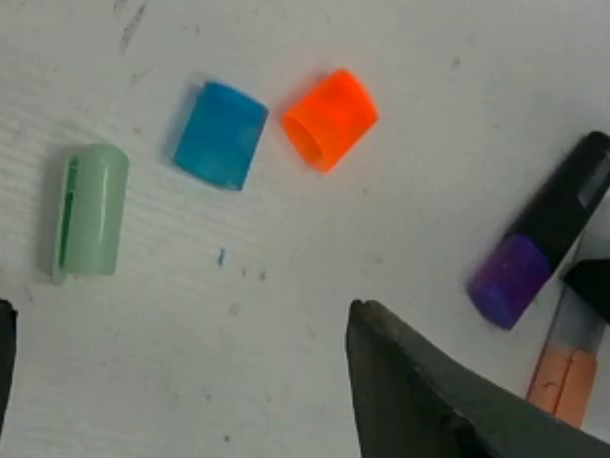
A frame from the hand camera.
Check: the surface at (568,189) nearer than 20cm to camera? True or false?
False.
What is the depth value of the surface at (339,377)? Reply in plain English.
It's 30.8cm away.
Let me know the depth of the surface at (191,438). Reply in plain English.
Depth: 27.5cm.
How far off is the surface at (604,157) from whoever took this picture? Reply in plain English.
It's 36.9cm away.
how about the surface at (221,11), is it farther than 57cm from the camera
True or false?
False.
